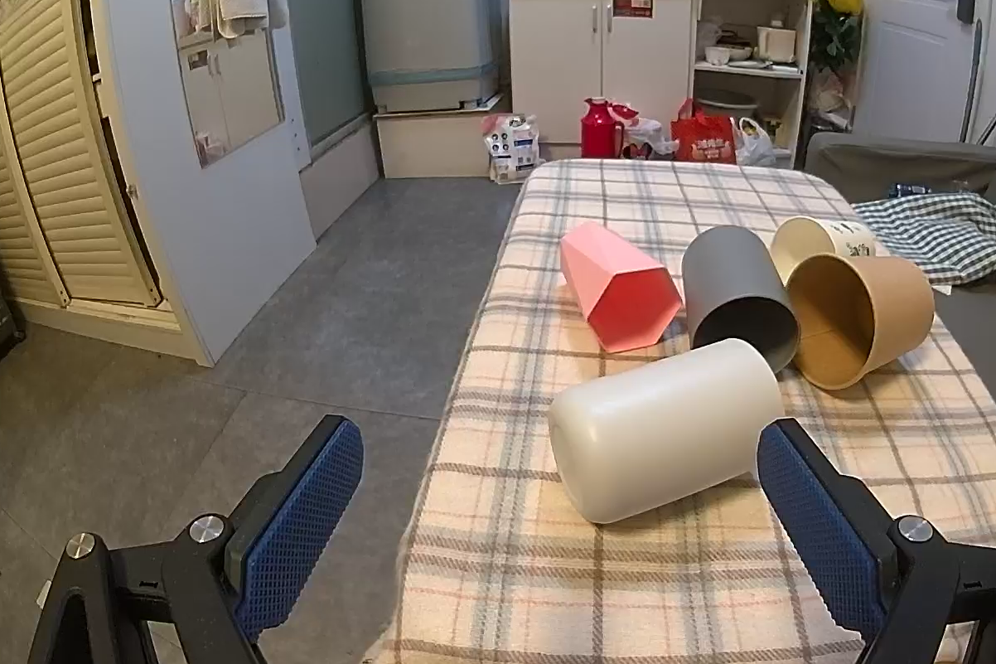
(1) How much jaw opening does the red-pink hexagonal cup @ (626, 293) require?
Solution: Approximately 2.3 in.
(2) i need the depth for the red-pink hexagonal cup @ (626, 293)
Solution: Approximately 12.7 in.
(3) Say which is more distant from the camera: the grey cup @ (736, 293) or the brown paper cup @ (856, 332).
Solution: The brown paper cup.
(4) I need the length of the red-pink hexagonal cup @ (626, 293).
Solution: Approximately 4.0 in.
